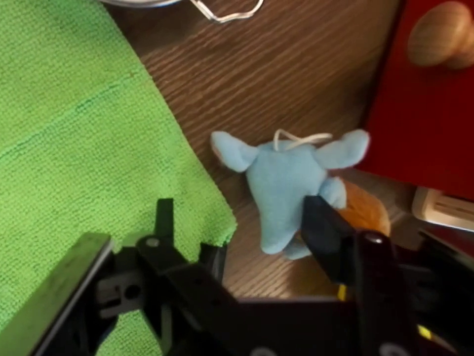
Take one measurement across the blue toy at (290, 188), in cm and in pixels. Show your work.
Physical span ~ 6.0 cm
Edges: (290, 140), (291, 260)
Apparent span = sqrt((291 - 290)**2 + (260 - 140)**2) = 120 px
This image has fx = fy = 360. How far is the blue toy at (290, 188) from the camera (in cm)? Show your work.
Depth = focal length * physical span / apparent span = 360 * 6.0 / 120 = 18.0 cm
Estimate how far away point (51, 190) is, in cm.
17.1
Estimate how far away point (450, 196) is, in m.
0.192
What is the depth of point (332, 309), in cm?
9.2
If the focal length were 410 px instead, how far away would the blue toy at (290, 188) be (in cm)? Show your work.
Depth = focal length * physical span / apparent span = 410 * 6.0 / 120 = 20.5 cm
